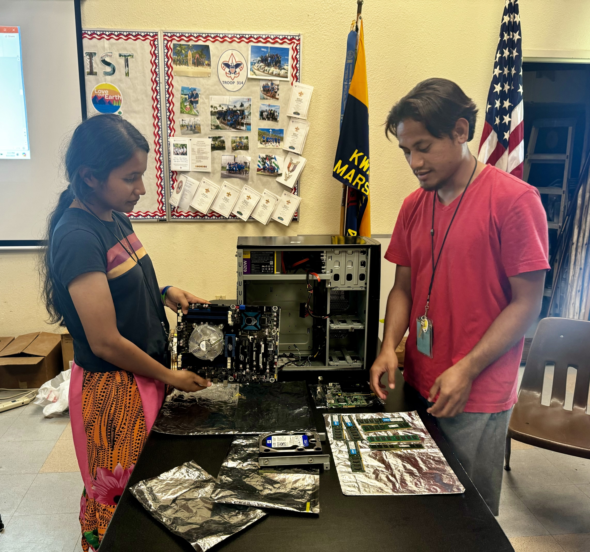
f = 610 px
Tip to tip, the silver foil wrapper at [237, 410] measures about 1.2ft.
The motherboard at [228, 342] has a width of 0.9ft.
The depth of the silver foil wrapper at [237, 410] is 5.1ft.
